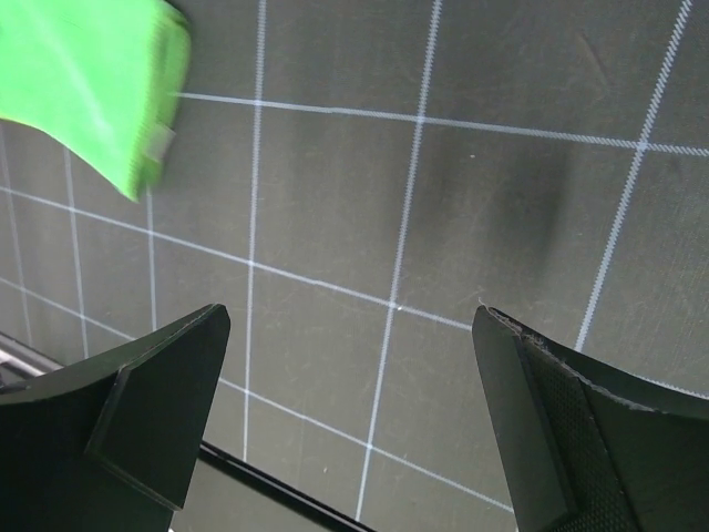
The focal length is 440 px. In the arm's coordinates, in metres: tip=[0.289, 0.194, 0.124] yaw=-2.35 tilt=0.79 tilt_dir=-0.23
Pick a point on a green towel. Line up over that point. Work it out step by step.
Green towel: pixel (92, 69)
Spot straight below the gripper: (442, 259)
Offset right in the image ≈ -0.255 m
Offset up in the image ≈ 0.118 m
Image right, in the arm's axes = (cos(yaw), sin(yaw)) = (cos(-2.35), sin(-2.35)) = (-0.703, -0.711)
Image up, in the arm's axes = (-sin(yaw), cos(yaw)) = (0.711, -0.703)
Move = offset right * image right + offset up * image up = -0.255 * (-0.703, -0.711) + 0.118 * (0.711, -0.703) = (0.263, 0.098) m
Goal = tip + move = (0.289, 0.194) + (0.263, 0.098) = (0.552, 0.292) m
Distance to move = sqrt(0.263^2 + 0.098^2) = 0.281 m
Lined up already (within 0.02 m)? 0.281 >= 0.02, so no
